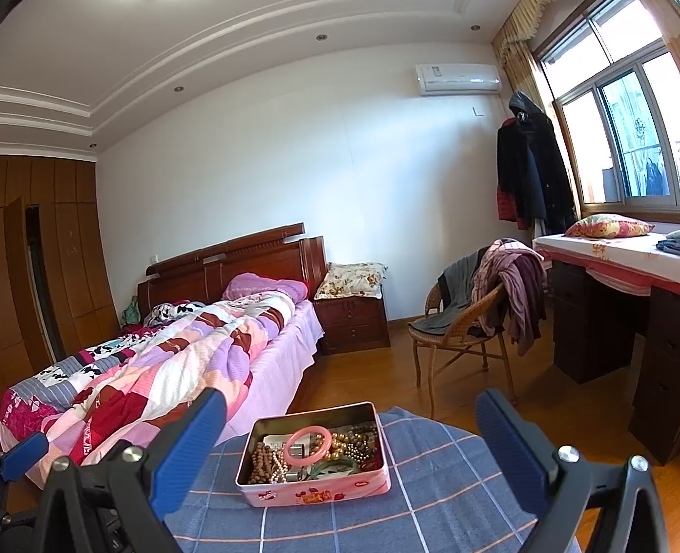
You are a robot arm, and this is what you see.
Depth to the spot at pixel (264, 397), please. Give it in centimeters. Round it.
114
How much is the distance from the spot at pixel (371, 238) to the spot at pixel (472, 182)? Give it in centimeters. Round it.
105
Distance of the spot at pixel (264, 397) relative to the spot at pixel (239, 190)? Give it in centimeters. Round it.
206
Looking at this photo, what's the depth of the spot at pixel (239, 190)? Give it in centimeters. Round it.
261
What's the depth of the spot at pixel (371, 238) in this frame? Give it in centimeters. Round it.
254
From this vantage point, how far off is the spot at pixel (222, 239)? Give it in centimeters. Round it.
268
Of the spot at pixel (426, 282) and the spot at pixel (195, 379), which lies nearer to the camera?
spot at pixel (195, 379)
